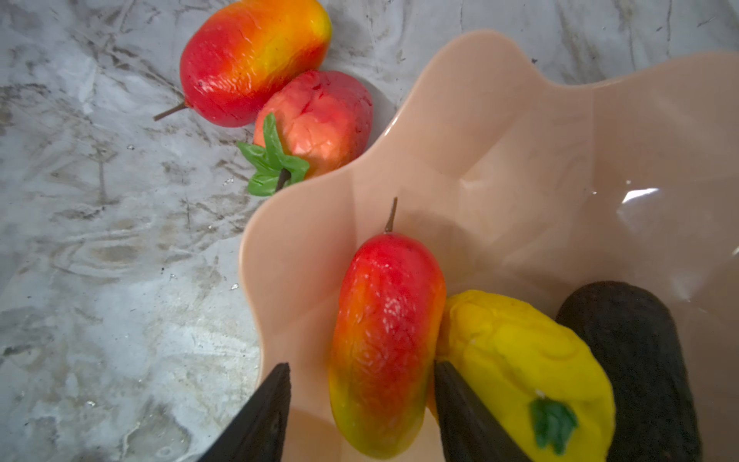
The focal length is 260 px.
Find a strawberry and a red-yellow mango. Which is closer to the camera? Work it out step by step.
Strawberry: at (320, 119), depth: about 11.2 cm
Red-yellow mango: at (386, 340), depth: about 8.7 cm
Comparison: 8.7 < 11.2
Answer: red-yellow mango
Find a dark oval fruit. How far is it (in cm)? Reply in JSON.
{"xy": [631, 352], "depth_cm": 10.5}
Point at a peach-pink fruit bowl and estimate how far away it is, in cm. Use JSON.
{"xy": [500, 139], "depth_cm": 11.9}
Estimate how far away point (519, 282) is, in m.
0.147
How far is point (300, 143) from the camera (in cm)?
11.1
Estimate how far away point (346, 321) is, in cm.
9.5
